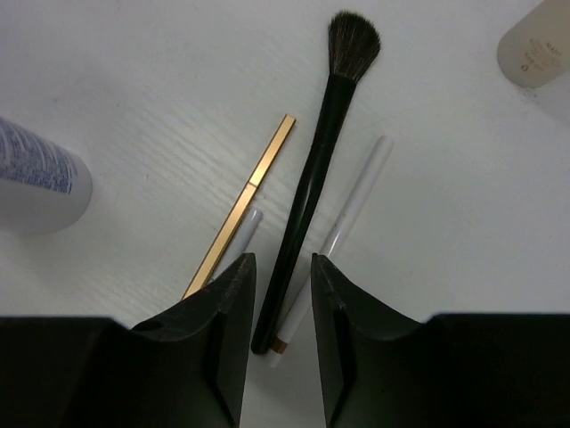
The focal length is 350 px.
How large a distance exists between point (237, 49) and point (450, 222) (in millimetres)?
143

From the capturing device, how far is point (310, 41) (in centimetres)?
18.5

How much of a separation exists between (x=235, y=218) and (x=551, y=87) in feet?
0.62

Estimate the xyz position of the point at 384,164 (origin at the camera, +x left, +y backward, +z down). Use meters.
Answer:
(-0.053, -0.182, -0.025)

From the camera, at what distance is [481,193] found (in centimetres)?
18.5

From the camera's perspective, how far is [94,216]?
0.17 m

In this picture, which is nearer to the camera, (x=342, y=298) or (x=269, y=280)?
(x=342, y=298)

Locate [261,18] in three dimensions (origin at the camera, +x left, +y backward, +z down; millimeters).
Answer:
(11, -184, -103)

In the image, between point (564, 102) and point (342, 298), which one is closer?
point (342, 298)

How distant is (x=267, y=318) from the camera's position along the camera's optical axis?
16.6cm

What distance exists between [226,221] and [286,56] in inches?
3.62

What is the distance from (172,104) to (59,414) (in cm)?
16.8

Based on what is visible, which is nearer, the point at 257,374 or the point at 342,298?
the point at 342,298

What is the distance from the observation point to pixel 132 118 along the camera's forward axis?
0.571 ft

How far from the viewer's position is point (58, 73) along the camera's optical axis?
173 millimetres

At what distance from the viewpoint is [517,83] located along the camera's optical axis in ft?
0.63

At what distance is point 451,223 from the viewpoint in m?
0.18
